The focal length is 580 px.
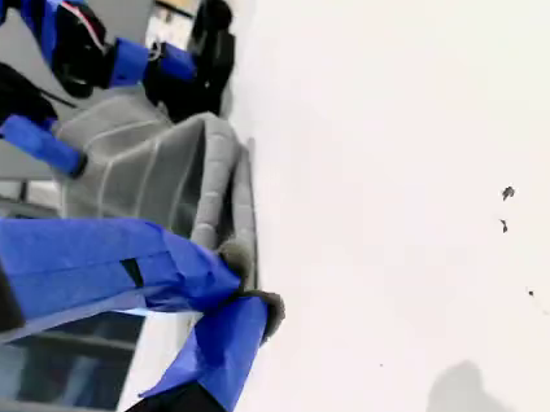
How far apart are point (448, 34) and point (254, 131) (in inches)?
9.06

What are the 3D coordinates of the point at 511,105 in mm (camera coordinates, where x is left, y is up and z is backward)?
(-58, 25, -144)

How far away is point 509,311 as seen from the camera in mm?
126

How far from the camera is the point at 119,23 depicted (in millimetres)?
774

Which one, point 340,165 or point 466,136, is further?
point 340,165

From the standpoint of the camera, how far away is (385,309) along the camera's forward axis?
174mm

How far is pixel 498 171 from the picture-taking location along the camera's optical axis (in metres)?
0.142

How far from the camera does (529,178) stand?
132 millimetres

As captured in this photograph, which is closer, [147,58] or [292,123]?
[292,123]

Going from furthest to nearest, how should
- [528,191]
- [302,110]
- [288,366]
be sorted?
[302,110], [288,366], [528,191]

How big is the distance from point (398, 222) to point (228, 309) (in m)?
0.075

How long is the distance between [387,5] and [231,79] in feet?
1.042

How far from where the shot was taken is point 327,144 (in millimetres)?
259

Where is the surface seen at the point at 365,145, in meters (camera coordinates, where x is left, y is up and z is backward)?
(-0.034, 0.023, -0.220)

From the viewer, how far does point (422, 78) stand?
191mm

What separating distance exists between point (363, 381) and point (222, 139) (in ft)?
0.717

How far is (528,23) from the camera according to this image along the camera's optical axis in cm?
14.6

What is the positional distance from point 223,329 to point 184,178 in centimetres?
26.7

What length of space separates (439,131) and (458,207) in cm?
2.9

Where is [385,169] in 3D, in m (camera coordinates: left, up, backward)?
(-0.038, 0.013, -0.199)

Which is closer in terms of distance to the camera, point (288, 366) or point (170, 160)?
point (288, 366)

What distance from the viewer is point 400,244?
177 mm

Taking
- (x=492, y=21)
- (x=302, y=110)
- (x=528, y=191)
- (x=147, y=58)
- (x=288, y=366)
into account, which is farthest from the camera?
(x=147, y=58)
